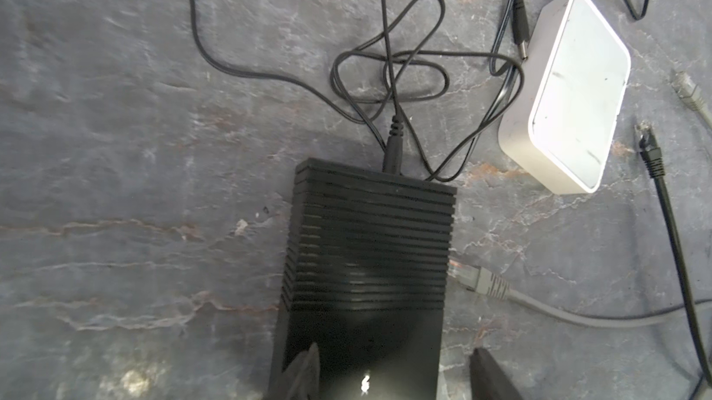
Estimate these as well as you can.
From the white box @ <559, 121>, is the gripper toward the left or right edge of the image?
Answer: Left.
If the robot picked up the white box @ <559, 121> and carried it to the black ribbed box @ <362, 296>, would that object end up farther from the camera or closer to it than where it started?
Answer: Closer.
In the photo, is the white box @ <559, 121> further right or further left than the black ribbed box @ <362, 296>?
Answer: Right.
